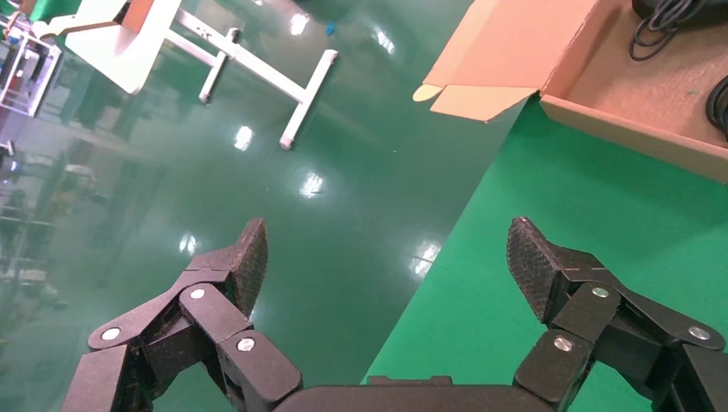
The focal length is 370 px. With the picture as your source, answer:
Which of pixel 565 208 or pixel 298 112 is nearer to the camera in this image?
pixel 565 208

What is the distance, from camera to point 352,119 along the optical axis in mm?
1581

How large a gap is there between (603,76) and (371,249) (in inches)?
43.14

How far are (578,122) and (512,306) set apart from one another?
0.575 feet

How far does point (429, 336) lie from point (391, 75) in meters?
1.324

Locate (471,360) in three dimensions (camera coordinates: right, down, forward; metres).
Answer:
(0.103, 0.145, 0.359)

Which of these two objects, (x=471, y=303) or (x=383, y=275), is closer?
(x=471, y=303)

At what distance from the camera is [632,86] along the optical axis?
1.087 feet

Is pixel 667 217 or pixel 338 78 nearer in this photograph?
pixel 667 217

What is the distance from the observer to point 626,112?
0.329 metres

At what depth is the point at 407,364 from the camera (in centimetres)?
39.9

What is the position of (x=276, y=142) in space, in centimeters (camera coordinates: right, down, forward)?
(-43.1, -32.8, 181.1)

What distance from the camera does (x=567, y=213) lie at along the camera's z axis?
0.338m

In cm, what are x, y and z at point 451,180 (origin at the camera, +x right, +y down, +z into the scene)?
(29.8, -10.3, 128.1)

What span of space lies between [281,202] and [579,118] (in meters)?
1.506

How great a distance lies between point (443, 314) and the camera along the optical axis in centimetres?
38.7

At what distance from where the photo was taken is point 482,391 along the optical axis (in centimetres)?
7.4

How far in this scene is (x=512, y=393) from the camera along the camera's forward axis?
0.074 metres

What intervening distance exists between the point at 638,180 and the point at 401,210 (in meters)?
1.054

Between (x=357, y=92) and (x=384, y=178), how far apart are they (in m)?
0.432

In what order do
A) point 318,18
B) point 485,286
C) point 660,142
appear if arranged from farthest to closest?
point 318,18, point 485,286, point 660,142

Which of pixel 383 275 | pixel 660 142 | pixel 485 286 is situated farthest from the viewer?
pixel 383 275

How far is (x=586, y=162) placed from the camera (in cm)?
33.7
